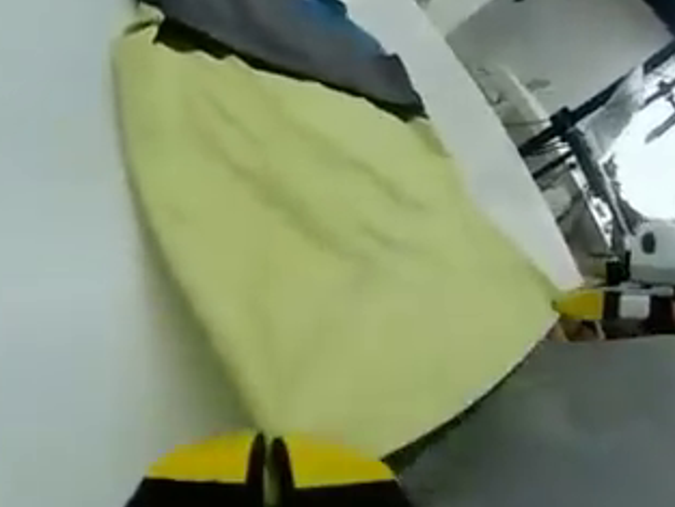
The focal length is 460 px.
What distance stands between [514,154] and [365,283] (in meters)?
0.738

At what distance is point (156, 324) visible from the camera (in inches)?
5.94

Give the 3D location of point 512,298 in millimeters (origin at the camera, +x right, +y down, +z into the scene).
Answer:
(140, 36, 342)

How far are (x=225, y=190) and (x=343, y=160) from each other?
0.353 feet

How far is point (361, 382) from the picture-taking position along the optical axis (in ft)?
0.627

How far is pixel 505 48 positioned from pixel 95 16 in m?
5.289

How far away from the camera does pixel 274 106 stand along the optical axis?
263 mm

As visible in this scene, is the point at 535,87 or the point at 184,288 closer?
the point at 184,288

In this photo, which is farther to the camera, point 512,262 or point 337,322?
point 512,262

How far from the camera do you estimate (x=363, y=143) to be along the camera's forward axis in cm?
31.7

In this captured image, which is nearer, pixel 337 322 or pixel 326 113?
pixel 337 322

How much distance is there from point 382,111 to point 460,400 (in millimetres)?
254

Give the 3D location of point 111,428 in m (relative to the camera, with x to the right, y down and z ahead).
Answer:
(-0.069, 0.056, 0.121)

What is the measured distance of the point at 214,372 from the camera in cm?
15.9

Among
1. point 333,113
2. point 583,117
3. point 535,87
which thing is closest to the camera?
point 333,113

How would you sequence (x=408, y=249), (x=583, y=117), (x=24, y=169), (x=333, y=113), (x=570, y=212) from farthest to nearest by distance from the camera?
(x=570, y=212), (x=583, y=117), (x=333, y=113), (x=408, y=249), (x=24, y=169)

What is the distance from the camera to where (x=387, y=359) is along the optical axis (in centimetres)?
21.0

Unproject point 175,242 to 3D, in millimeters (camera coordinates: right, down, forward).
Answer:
(-62, -4, 168)

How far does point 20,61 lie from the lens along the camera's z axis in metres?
0.150

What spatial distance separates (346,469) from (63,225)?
0.123 meters

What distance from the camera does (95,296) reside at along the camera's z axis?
138 millimetres

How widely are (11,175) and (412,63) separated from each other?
0.573 m

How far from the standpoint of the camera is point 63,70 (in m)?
0.167
